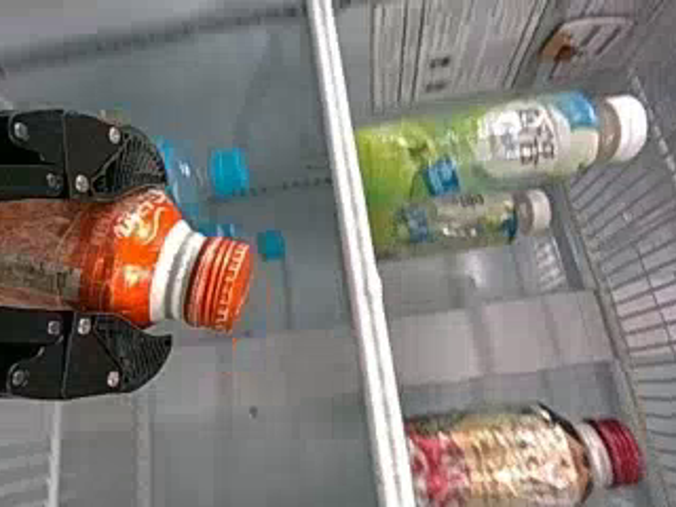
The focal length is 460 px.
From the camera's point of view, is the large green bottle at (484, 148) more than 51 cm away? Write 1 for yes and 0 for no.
0
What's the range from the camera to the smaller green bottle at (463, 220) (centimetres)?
Approximately 42.4 cm.
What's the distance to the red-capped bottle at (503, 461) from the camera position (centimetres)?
Approximately 24.8 cm.
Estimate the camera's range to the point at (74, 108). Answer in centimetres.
Approximately 40.5 cm.
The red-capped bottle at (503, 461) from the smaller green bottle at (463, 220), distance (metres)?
Approximately 0.227 m.
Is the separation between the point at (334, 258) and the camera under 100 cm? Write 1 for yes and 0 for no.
1
